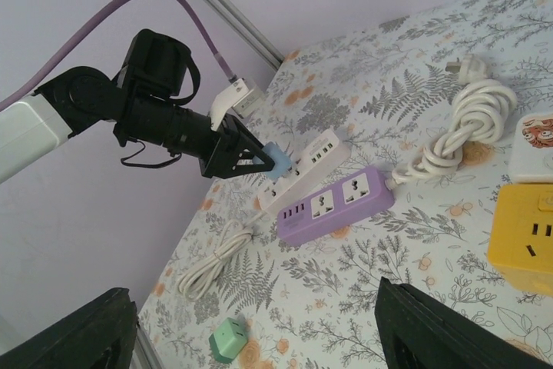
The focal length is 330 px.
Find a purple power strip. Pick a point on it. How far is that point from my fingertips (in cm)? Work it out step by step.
Where the fingertips would meet: at (262, 304), depth ≈ 9.5 cm
Purple power strip: at (356, 197), depth ≈ 39.6 cm
Ahead = object depth - fingertip depth = 39.6 - 9.5 = 30.1 cm
Right of the fingertips ≈ 11.9 cm
Down from the fingertips ≈ -2.1 cm
Straight-line distance = sqrt(ahead^2 + right^2 + down^2) = sqrt(30.1^2 + 11.9^2 + (-2.1)^2) = 32.4 cm
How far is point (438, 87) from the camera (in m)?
0.426
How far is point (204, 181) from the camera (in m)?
0.803
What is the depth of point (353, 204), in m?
0.393
